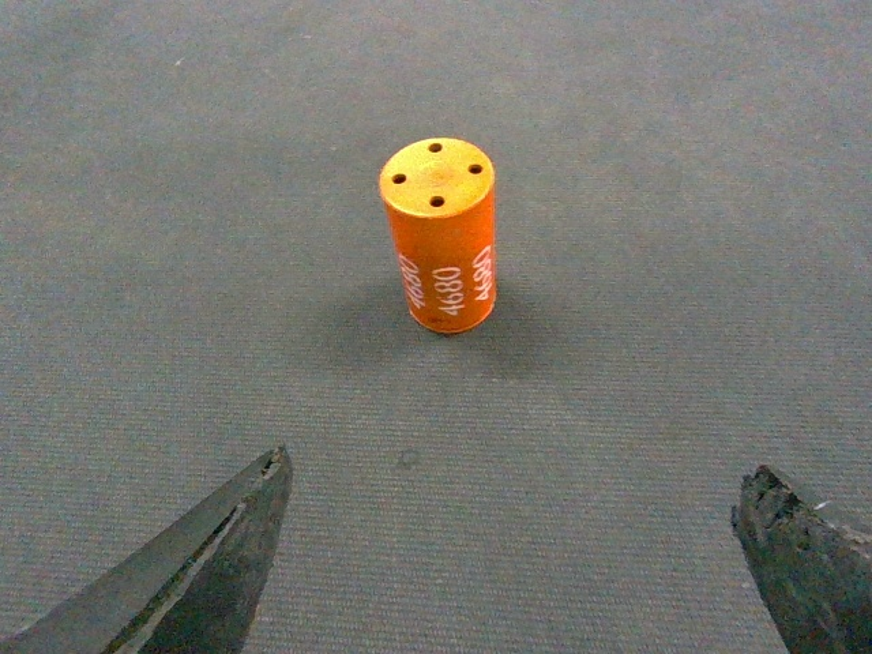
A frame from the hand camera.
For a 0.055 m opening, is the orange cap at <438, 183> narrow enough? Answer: yes
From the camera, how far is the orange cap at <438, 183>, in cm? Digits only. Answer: 20.3
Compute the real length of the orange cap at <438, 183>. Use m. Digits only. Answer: 0.085
